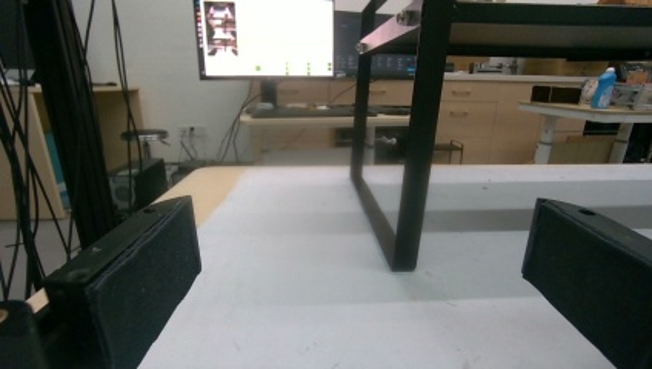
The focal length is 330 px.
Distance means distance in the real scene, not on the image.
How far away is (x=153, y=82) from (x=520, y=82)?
3077 millimetres

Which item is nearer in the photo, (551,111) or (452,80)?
(551,111)

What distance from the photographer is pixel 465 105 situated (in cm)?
261.9

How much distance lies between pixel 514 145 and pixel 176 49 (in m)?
2.97

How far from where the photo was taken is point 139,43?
2861mm

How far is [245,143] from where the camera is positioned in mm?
3108

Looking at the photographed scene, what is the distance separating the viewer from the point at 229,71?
152.7 cm

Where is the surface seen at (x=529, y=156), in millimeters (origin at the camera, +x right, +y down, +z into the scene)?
(1674, -244, 2747)

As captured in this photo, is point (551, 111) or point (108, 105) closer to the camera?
point (551, 111)

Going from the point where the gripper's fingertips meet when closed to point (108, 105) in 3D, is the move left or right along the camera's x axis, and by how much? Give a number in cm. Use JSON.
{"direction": "left", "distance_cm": 193.8}

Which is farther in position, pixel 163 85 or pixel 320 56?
pixel 163 85

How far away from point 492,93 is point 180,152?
2.76 m

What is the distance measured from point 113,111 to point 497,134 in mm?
3292

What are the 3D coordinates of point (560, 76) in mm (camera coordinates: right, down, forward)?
(1826, -857, 2594)

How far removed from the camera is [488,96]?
260.6cm

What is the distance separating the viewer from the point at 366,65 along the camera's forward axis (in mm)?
292

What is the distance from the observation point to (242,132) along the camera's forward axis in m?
3.08

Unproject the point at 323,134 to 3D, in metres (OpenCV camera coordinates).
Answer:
(-0.026, -0.387, 2.543)

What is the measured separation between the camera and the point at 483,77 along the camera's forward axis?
8.399ft

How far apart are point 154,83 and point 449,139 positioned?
8.503 feet

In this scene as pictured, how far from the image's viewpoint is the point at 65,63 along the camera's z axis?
95.5 cm

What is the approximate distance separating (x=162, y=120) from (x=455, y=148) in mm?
2571

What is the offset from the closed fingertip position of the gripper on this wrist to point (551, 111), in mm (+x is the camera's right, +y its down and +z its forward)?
(1278, -434, 1794)

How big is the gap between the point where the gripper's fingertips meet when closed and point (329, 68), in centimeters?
156.3
